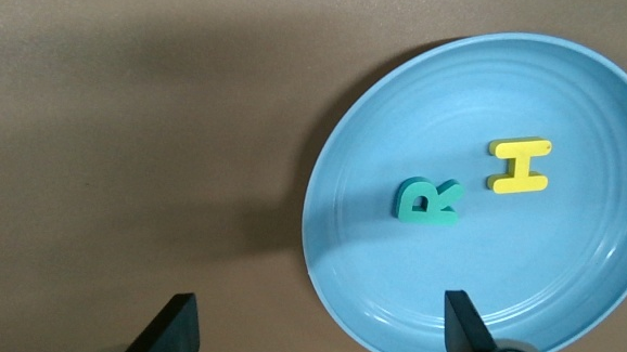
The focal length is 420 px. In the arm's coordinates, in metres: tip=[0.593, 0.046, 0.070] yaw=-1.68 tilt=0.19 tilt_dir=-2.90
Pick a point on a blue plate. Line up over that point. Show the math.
Blue plate: pixel (546, 261)
Going straight down, the gripper lands at: (320, 228)
Offset right in the image ≈ 0.135 m
Offset up in the image ≈ -0.038 m
Image right, in the arm's axes = (cos(yaw), sin(yaw)) = (cos(-1.68), sin(-1.68)) = (-0.109, -0.994)
Image up, in the arm's axes = (-sin(yaw), cos(yaw)) = (0.994, -0.109)
Move = offset right × image right + offset up × image up = 0.135 × (-0.109, -0.994) + (-0.038) × (0.994, -0.109) = (-0.052, -0.130) m
Target = tip + move = (0.593, 0.046) + (-0.052, -0.130) = (0.541, -0.084) m
Distance to move = √((-0.052)² + (-0.130)²) = 0.140 m
Lined up before moving (within 0.02 m)? 0.140 ≥ 0.02, so no
